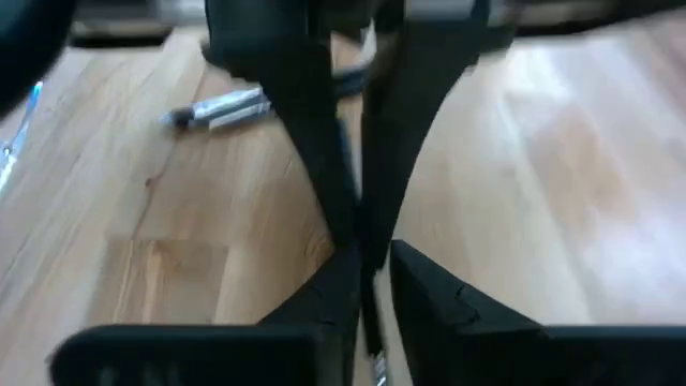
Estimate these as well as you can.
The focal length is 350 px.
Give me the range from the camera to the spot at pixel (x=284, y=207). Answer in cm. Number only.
13.9
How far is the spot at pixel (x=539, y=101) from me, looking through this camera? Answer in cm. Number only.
20.6
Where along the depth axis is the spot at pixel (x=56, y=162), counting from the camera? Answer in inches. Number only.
5.4
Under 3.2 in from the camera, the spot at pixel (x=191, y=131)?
no
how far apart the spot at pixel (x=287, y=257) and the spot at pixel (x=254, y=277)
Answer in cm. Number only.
1.3
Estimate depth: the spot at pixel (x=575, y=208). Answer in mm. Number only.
159
